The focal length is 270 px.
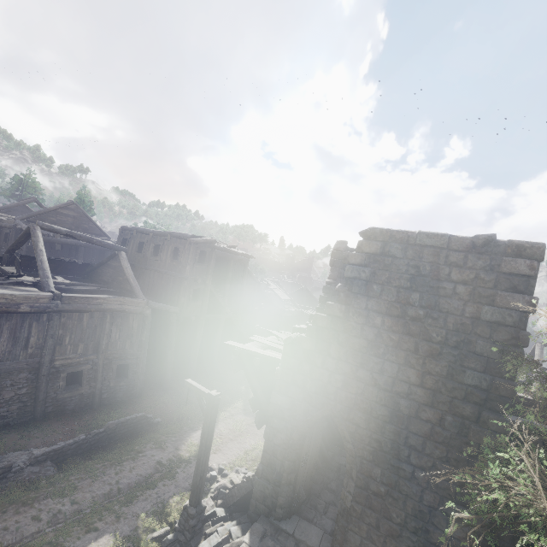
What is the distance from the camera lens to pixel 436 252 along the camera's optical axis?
7398mm

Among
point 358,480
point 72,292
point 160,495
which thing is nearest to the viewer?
point 358,480

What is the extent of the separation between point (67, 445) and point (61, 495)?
2.10 m

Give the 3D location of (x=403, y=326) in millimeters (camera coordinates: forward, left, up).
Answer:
(7609, -3626, -1486)

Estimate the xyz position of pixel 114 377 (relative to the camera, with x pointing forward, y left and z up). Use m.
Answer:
(15.34, 8.94, -5.83)

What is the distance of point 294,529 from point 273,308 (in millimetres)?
24370

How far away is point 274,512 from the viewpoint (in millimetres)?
8844

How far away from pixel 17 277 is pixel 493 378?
65.2 ft

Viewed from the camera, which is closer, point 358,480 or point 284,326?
point 358,480

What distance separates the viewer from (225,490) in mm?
10633

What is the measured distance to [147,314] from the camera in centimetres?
1641

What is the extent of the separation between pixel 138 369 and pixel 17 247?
33.4ft

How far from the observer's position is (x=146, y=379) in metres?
19.3

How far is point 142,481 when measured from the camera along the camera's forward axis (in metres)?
10.4

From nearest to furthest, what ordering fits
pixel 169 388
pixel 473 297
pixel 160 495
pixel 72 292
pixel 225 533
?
pixel 473 297, pixel 225 533, pixel 160 495, pixel 72 292, pixel 169 388

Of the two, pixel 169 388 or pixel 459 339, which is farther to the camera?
pixel 169 388

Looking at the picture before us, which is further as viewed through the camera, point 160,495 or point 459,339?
point 160,495

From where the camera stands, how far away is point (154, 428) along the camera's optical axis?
45.5 ft

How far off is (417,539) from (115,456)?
1111 cm

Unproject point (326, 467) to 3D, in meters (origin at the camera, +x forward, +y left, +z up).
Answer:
(11.88, -2.28, -8.41)

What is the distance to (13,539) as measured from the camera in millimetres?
7445

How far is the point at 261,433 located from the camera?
51.5 feet

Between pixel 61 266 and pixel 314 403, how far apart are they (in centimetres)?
1973
